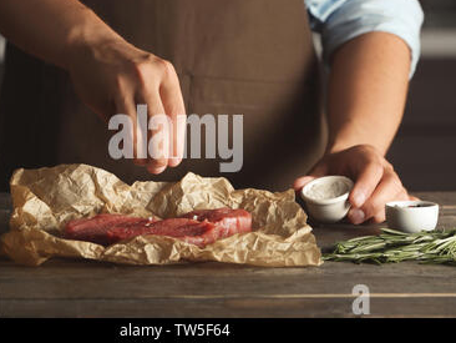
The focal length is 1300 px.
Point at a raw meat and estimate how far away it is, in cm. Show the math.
Location: (175, 228)
Edge pixels: (65, 231), (249, 223)
Size in the image = √((249 - 65)² + (231 - 223)²) = 184 px
Actual size ≈ 20.4 cm
Distance from the camera = focal length · actual size / size in the image = 1300 · 20.4 / 184 = 144.1 cm
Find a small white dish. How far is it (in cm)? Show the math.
Location: (411, 216)
Edge pixels: (386, 215), (437, 216)
Size in the image = √((437 - 386)² + (216 - 215)²) = 51 px
Actual size ≈ 6.0 cm
Distance from the camera = focal length · actual size / size in the image = 1300 · 6.0 / 51 = 152.9 cm
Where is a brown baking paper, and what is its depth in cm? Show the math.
Location: (150, 200)
Edge pixels: (15, 210), (309, 230)
Size in the image = √((309 - 15)² + (230 - 210)²) = 295 px
Actual size ≈ 34.4 cm
Distance from the camera = focal length · actual size / size in the image = 1300 · 34.4 / 295 = 151.6 cm
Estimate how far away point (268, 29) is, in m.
1.95
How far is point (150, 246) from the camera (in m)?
1.38
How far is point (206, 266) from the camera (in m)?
1.38
